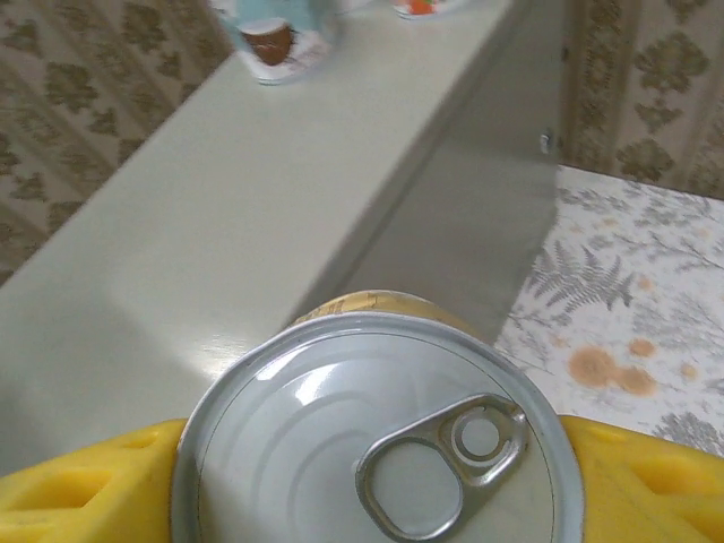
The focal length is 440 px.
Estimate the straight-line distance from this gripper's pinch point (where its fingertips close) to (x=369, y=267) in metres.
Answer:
0.151

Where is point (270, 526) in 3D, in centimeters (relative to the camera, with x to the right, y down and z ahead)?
(-1.6, 4.3, 7.4)

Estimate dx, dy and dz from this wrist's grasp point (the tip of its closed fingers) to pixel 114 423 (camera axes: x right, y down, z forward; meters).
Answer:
(-0.113, 0.033, 0.102)

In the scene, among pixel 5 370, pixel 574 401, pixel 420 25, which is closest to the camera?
pixel 5 370

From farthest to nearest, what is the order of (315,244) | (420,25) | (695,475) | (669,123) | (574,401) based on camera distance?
1. (669,123)
2. (574,401)
3. (420,25)
4. (315,244)
5. (695,475)

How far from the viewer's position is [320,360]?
79 millimetres

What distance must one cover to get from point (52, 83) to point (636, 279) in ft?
2.606

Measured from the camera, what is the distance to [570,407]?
46.1 centimetres

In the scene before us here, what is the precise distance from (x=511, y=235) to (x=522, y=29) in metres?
0.198

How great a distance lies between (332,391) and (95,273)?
9.52 inches

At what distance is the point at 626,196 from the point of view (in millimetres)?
577

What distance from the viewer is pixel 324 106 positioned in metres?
0.281

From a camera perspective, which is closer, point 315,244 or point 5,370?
point 315,244

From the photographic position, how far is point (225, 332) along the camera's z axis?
0.204 meters

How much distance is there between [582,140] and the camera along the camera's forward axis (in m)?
0.603

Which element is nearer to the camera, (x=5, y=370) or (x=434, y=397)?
(x=434, y=397)

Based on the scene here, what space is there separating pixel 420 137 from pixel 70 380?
0.220 metres

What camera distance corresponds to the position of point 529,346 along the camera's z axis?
1.671 ft

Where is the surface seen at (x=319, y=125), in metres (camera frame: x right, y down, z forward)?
(-0.028, -0.090, 0.272)

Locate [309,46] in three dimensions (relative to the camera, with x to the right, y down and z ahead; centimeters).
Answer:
(-3.8, -15.2, 29.8)

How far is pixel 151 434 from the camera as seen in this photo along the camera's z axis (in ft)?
0.268

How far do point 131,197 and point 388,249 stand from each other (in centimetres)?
18.0

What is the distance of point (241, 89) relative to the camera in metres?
0.329

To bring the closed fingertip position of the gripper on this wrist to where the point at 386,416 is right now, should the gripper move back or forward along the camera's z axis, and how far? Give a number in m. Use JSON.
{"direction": "back", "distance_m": 0.018}

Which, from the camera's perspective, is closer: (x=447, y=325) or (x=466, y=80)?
(x=447, y=325)

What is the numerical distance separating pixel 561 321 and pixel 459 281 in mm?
222

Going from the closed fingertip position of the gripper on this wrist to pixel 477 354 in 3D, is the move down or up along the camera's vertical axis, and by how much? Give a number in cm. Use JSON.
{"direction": "up", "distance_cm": 2.1}
